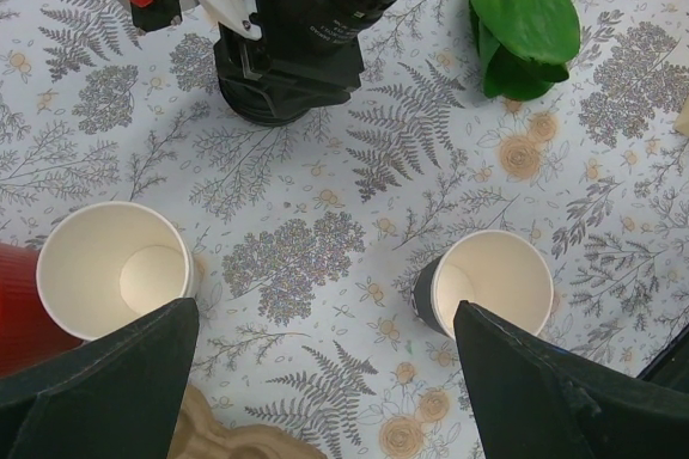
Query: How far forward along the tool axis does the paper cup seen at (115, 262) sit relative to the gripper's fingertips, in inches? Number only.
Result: 5.8
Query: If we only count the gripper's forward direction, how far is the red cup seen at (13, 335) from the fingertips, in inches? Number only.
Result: 2.3
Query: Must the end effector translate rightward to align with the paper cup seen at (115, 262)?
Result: Nope
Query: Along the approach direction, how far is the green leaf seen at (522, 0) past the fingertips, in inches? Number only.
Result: 13.7
